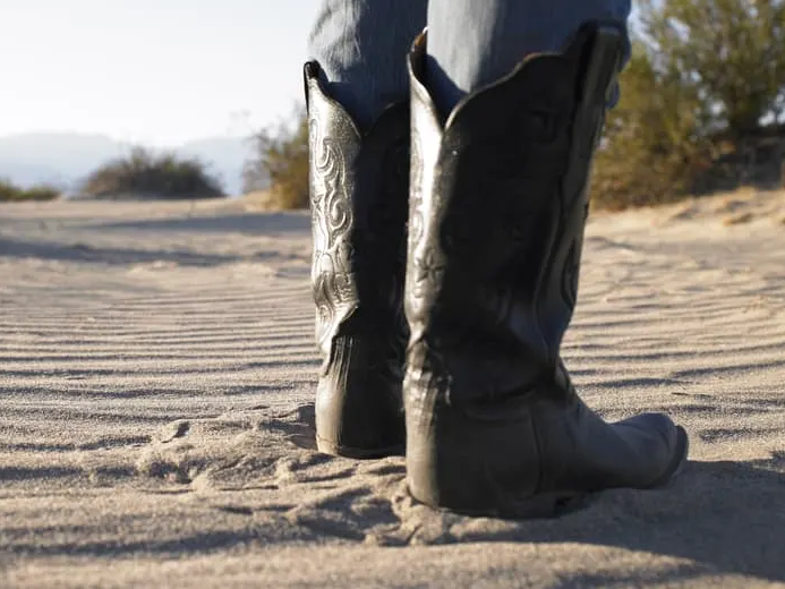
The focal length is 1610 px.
1. What would a ruler say the pair of cowboy boots is, lengthwise? Answer in m. Number only.
0.36
2. Give me the depth of the boot sole located at column 569, row 497. Answer in m. Number only.
1.25
3. What distance is the pair of cowboy boots from the camera at? Answer in m. Number only.
1.19
